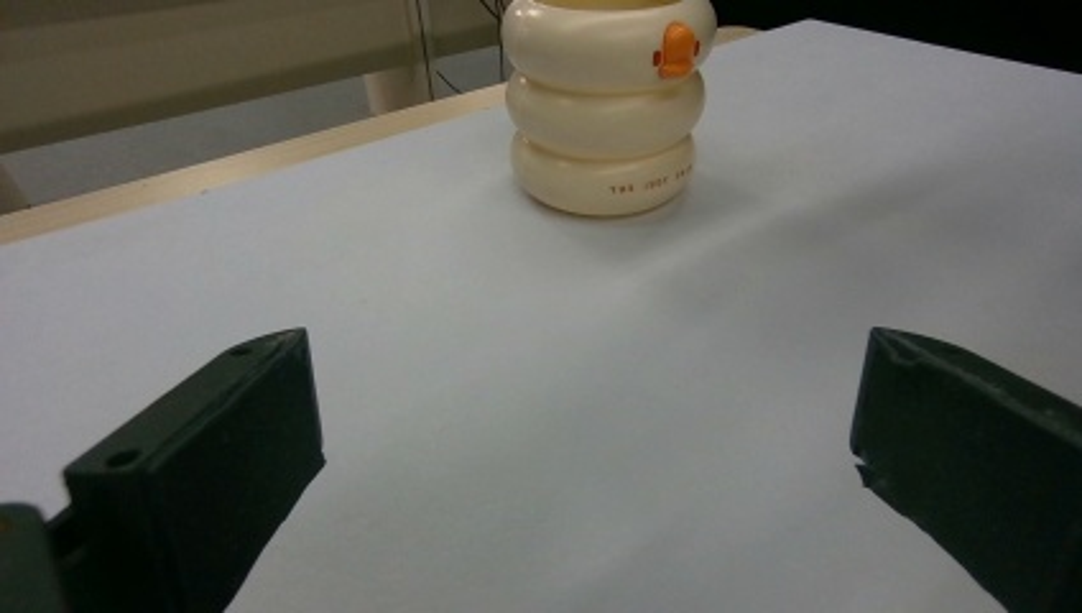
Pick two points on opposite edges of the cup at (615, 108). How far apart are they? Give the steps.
Physical size ≈ 9.8 cm
Opposite edges: (509, 108), (703, 108)
Size in pixels = 703 - 509 = 194 px
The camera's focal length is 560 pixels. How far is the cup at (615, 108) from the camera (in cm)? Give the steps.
Depth = focal length * physical size / size in pixels = 560 * 9.8 / 194 = 28.3 cm
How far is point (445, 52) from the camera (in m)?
1.669
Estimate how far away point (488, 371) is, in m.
0.220
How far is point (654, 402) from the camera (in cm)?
20.8
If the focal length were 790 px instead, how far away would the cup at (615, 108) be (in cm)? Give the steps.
Depth = focal length * physical size / size in pixels = 790 * 9.8 / 194 = 39.9 cm
